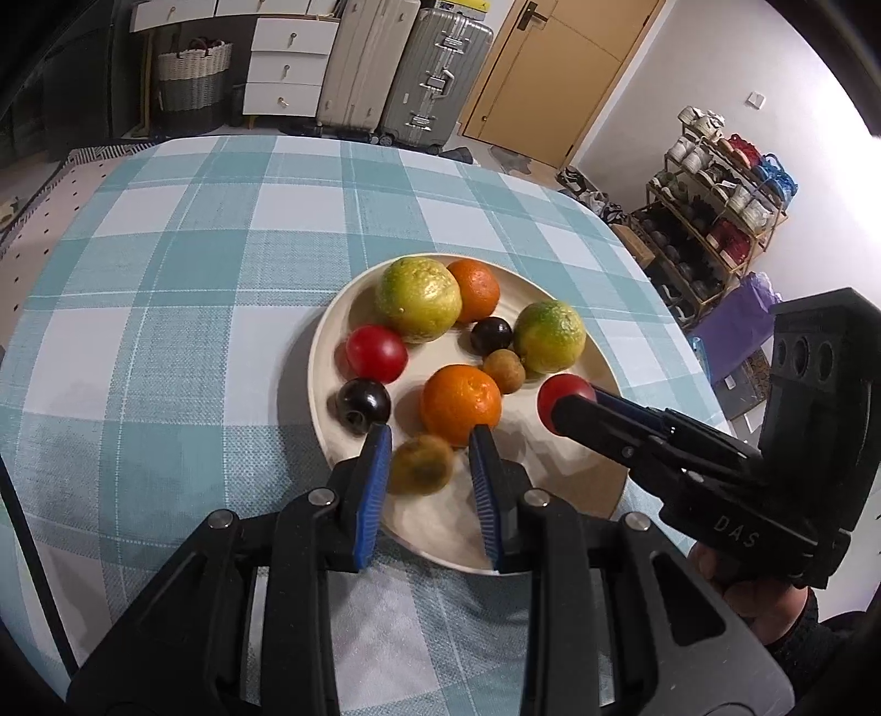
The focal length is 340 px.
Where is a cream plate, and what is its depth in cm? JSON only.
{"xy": [439, 528], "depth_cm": 14.2}
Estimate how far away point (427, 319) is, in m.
0.168
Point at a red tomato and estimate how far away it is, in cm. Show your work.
Pixel: (374, 349)
Opposite edges: (345, 345), (407, 360)
Span in pixels = √((407 - 345)² + (360 - 345)²) = 64 px
True span ≈ 3.1 cm
Depth = focal length × true span / span in pixels = 340 × 3.1 / 64 = 16.5 cm
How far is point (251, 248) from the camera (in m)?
0.207
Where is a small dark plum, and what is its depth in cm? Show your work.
Pixel: (362, 401)
Opposite edges: (338, 417), (386, 390)
Span in pixels = √((386 - 338)² + (417 - 390)²) = 55 px
True span ≈ 2.5 cm
Depth = focal length × true span / span in pixels = 340 × 2.5 / 55 = 15.5 cm
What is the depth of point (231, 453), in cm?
13.3
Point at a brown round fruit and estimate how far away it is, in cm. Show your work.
Pixel: (502, 366)
Opposite edges: (492, 353), (520, 387)
Span in pixels = √((520 - 492)² + (387 - 353)²) = 44 px
True span ≈ 2.5 cm
Depth = focal length × true span / span in pixels = 340 × 2.5 / 44 = 19.3 cm
